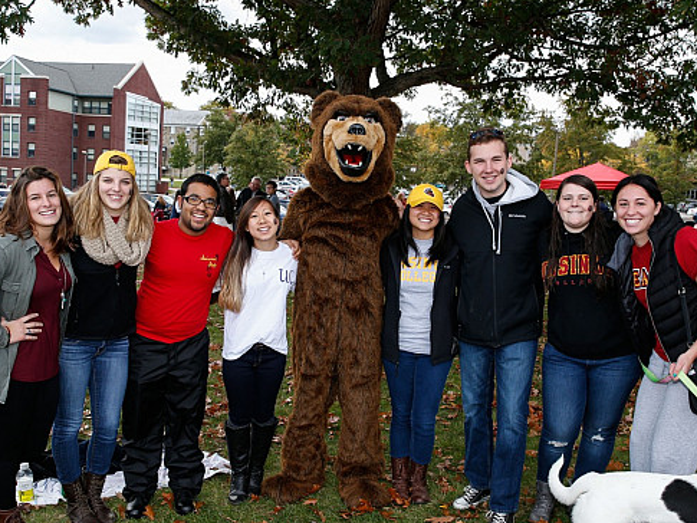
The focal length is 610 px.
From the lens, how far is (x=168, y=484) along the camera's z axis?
14.2 feet

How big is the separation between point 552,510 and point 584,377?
3.50 ft

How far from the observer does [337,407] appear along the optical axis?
6.20 meters

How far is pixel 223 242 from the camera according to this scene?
405 centimetres

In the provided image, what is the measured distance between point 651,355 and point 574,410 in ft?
1.95

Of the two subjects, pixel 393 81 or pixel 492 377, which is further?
pixel 393 81

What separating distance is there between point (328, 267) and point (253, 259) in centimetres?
50

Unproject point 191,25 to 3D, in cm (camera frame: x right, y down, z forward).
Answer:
(-241, -363, 956)

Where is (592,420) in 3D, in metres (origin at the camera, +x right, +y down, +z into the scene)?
(1.49, 0.97, 3.72)

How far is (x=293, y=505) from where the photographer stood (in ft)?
13.8

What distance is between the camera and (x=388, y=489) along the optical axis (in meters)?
4.32

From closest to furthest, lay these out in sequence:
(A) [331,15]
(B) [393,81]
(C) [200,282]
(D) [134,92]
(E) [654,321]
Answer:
(E) [654,321]
(C) [200,282]
(A) [331,15]
(B) [393,81]
(D) [134,92]

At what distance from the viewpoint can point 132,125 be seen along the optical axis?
6123 cm

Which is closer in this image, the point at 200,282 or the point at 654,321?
the point at 654,321

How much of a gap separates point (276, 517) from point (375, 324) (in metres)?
1.44

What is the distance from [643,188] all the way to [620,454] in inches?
117

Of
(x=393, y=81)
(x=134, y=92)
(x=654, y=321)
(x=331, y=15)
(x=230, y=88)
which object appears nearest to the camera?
(x=654, y=321)

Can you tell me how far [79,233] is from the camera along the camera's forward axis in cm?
353

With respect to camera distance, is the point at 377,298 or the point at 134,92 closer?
the point at 377,298

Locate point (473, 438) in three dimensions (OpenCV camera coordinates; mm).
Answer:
(836, 1187, 4072)

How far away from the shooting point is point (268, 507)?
13.6 ft

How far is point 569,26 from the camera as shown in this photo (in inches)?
382

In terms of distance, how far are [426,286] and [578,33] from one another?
7.53m
